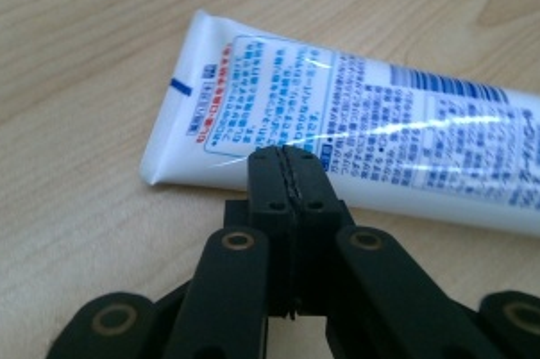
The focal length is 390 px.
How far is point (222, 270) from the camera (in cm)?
6.4
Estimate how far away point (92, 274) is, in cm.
11.1
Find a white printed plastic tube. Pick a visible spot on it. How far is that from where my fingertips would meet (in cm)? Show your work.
Where the fingertips would meet: at (273, 183), depth: about 11.4 cm
White printed plastic tube: at (440, 147), depth: about 11.4 cm
Ahead = object depth - fingertip depth = 11.4 - 11.4 = 0.0 cm
Right of the fingertips: about 5.0 cm
Down from the fingertips: about -1.0 cm
Straight-line distance = sqrt(ahead^2 + right^2 + down^2) = sqrt(0.0^2 + 5.0^2 + (-1.0)^2) = 5.1 cm
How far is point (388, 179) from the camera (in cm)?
11.7
